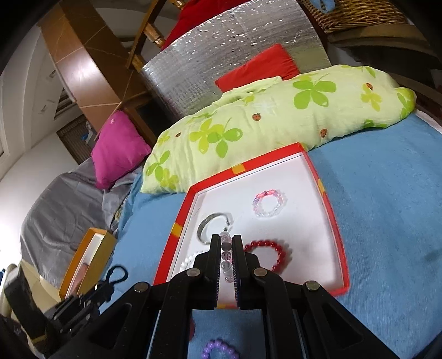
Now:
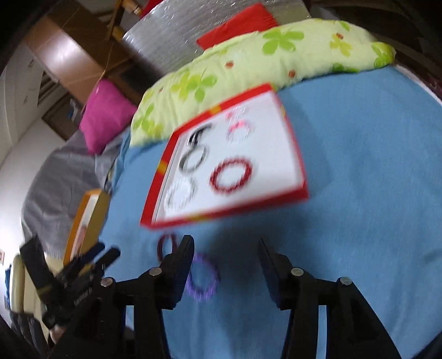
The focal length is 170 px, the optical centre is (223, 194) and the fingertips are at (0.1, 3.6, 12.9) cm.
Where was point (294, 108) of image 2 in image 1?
[328, 175]
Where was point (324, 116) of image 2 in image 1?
[361, 189]
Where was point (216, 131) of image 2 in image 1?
[241, 195]
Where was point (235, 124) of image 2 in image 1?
[263, 193]
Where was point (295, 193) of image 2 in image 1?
[336, 292]
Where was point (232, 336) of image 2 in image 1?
out of view
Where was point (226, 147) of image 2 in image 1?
[254, 220]
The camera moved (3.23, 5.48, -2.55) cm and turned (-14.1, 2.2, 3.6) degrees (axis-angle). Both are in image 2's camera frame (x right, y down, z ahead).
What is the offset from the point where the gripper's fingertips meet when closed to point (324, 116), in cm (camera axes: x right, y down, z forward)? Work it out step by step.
Match in image 1: (361, 189)
Lens distortion: too large to triangulate
Estimated depth ≈ 20.8 cm
Right of the camera ≈ 15.5 cm
Down from the camera ≈ -12.0 cm
Offset = (right, down, depth) - fingertips = (15.5, -12.0, 20.8) - (0.1, 3.6, 12.9) = (15.4, -15.6, 7.9) cm
Between the fingers? no
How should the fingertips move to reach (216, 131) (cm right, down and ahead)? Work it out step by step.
Match in image 1: (241, 195)
Lens distortion: too large to triangulate
Estimated depth ≈ 33.1 cm
Right of the camera ≈ -1.5 cm
Down from the camera ≈ -13.0 cm
Offset = (right, down, depth) - fingertips = (-1.5, -13.0, 33.1) - (0.1, 3.6, 12.9) = (-1.6, -16.6, 20.2) cm
Between the fingers? no
